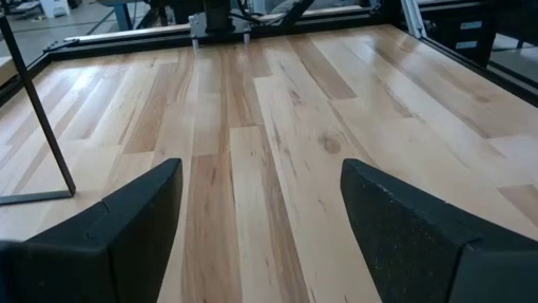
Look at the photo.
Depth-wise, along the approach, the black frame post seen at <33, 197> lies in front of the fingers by 19.7 cm.
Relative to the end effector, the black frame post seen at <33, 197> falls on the left.
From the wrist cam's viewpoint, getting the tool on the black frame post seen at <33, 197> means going down.
